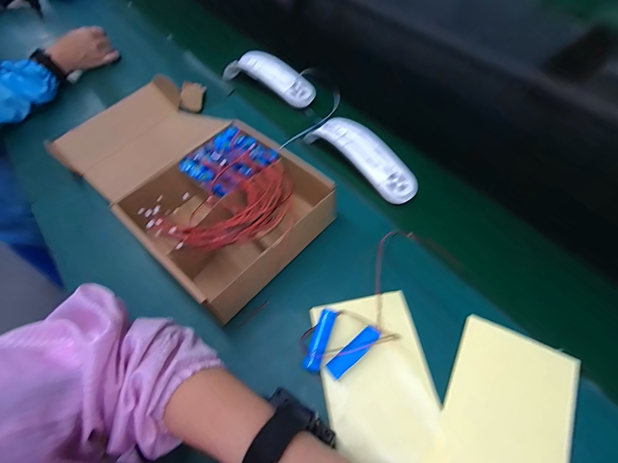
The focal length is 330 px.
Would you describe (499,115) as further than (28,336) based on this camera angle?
Yes

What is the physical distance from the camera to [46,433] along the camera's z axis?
207 mm

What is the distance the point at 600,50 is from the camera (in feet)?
3.401

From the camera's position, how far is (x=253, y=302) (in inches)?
15.71

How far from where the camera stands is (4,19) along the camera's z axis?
883 millimetres

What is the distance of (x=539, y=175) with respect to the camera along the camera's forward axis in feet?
2.199

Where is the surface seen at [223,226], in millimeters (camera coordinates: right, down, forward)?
(-97, -5, 369)

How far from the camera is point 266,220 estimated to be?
374mm

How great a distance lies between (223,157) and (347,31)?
1781mm

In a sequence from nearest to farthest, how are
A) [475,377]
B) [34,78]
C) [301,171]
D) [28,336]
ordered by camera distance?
[28,336] → [475,377] → [301,171] → [34,78]

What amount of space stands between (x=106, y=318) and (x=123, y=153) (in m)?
0.384

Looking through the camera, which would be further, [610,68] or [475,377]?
[610,68]

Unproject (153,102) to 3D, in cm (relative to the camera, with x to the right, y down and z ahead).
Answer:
(-28.0, -23.2, 59.0)

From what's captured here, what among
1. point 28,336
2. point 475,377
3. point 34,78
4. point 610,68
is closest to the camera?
point 28,336

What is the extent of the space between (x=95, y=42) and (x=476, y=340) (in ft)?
2.864

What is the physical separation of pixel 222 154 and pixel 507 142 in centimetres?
59.9

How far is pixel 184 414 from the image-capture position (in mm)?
276

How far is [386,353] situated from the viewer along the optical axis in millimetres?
356

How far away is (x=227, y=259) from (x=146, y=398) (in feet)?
0.648

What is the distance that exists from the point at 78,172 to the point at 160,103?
0.181 meters

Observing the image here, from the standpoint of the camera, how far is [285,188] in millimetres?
387

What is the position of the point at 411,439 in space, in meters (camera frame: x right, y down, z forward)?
(0.100, 0.202, 0.318)

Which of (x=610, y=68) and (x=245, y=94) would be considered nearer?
(x=245, y=94)
